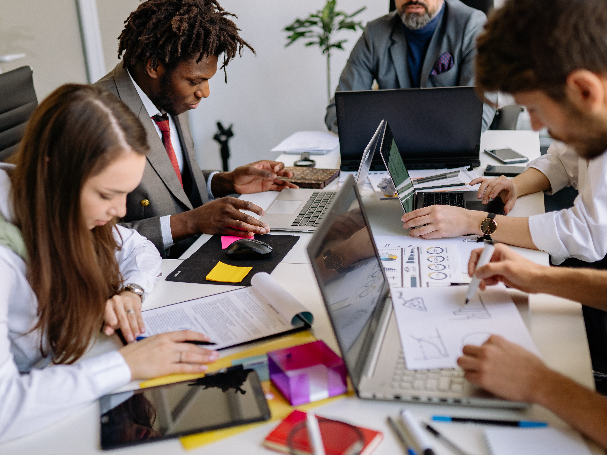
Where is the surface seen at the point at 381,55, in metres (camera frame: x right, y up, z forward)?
(0.35, 0.77, 2.81)

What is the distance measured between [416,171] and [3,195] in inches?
57.4

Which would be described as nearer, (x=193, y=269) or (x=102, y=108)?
(x=102, y=108)

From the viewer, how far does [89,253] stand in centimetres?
111

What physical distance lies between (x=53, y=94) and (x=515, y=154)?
1707 millimetres

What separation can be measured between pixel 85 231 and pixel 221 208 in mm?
609

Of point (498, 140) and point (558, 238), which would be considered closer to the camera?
point (558, 238)

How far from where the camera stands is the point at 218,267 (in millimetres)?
1481

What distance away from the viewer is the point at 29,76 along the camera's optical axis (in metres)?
2.23

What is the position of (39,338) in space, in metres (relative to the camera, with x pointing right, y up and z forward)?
(-0.49, -0.21, 1.12)

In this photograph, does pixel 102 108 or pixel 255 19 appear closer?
pixel 102 108

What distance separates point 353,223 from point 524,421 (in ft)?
1.44

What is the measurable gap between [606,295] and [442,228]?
1.61ft

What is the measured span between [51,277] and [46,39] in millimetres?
2727

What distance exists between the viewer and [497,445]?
85cm

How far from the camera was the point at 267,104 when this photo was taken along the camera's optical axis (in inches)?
167

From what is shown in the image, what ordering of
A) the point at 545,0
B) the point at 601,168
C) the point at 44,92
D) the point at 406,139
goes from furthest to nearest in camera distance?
the point at 44,92
the point at 406,139
the point at 601,168
the point at 545,0

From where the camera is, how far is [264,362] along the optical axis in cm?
107

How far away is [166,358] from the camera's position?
105 centimetres

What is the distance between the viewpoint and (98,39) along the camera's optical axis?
146 inches

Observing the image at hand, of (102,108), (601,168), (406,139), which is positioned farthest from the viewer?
(406,139)

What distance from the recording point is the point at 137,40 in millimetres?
1805

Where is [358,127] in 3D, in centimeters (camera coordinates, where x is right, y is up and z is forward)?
(19, 35, 218)
